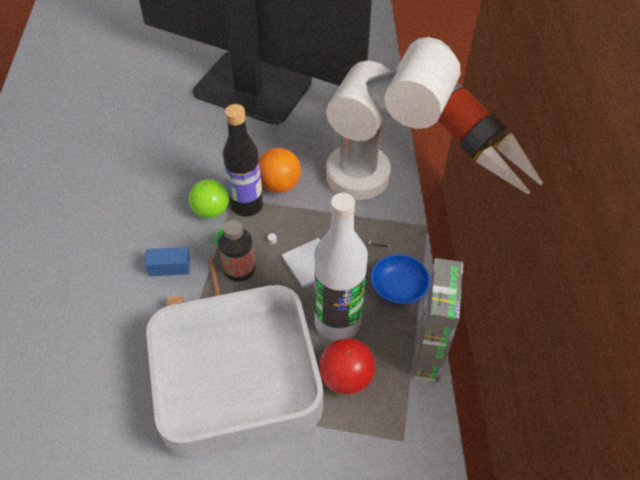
**Is it the bottle at 237,252 or the box at 438,319 that's farther from the camera? Tell me briefly.**
Probably the bottle.

**Is it the bin at 233,372 or point 359,48 that's farther from the camera? Tell me briefly.**
Probably point 359,48.

**Is it point 440,334 or point 458,348 that's farther from the camera? Tell me briefly.**
Probably point 458,348.

**Is it point 251,332 or point 5,146 that's farther from the camera? Tell me briefly.**
Probably point 5,146.

**Find the depth of point 258,169. Use centimetres. Round it. Tell me briefly.**
It's 118 cm away.

**What distance is point 26,233 from the camera at (centimetres)? Round it. Tell me briefly.**
Maybe 123 cm.

**What's the 3D distance point 26,233 to the bottle at 237,252 (centimetres)? Round it. Tell me briefly.**
I get 42 cm.

